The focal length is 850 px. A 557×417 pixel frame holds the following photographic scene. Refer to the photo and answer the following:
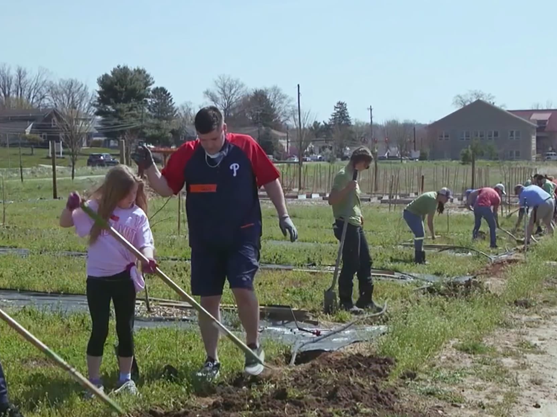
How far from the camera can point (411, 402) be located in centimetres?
546

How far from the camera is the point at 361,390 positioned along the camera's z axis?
5.42m

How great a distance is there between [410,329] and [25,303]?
464 cm

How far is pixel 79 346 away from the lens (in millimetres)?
6938

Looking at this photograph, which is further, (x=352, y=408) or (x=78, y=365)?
(x=78, y=365)

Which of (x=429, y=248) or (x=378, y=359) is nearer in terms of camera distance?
(x=378, y=359)

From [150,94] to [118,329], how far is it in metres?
66.0

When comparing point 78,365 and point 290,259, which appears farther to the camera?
point 290,259

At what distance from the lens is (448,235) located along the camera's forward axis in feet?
65.3

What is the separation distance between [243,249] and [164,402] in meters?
1.19

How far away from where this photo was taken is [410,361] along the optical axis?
251 inches

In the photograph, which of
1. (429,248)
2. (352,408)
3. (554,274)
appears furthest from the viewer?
(429,248)

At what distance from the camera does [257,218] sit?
5998 mm

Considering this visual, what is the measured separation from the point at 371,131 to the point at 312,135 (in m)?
6.26

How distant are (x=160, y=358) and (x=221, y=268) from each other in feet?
3.35

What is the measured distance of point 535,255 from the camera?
14369mm

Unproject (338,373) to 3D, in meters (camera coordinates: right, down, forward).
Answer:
(0.41, 1.12, 5.80)

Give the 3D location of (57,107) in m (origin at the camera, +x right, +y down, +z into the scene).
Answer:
(-15.77, -7.21, 60.60)

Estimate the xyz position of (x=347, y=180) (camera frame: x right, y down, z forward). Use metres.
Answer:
(0.72, -0.30, 9.02)

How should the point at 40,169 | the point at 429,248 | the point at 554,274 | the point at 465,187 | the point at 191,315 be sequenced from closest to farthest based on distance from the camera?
1. the point at 191,315
2. the point at 554,274
3. the point at 429,248
4. the point at 465,187
5. the point at 40,169

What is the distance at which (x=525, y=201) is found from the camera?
17033 mm

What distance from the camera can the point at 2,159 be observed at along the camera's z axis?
56808 mm

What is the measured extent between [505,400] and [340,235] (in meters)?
3.74
